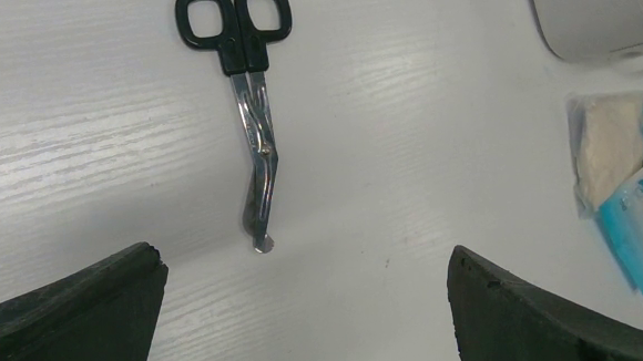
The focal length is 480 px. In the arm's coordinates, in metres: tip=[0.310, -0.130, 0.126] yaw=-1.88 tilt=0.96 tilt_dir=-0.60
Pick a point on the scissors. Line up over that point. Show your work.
Scissors: pixel (241, 40)
Going straight down, the gripper lands at: (226, 231)
Error right in the image ≈ 0.005 m
Error up in the image ≈ 0.102 m
Image right, in the arm's axes = (cos(yaw), sin(yaw)) = (cos(-1.88), sin(-1.88)) = (-0.304, -0.953)
Image up, in the arm's axes = (-sin(yaw), cos(yaw)) = (0.953, -0.304)
Move = error right × image right + error up × image up = 0.005 × (-0.304, -0.953) + 0.102 × (0.953, -0.304) = (0.096, -0.036) m
Goal = tip + move = (0.310, -0.130) + (0.096, -0.036) = (0.406, -0.166) m
Length of the move = √(0.096² + (-0.036)²) = 0.103 m
Lined up already (within 0.02 m)? 0.103 ≥ 0.02, so no
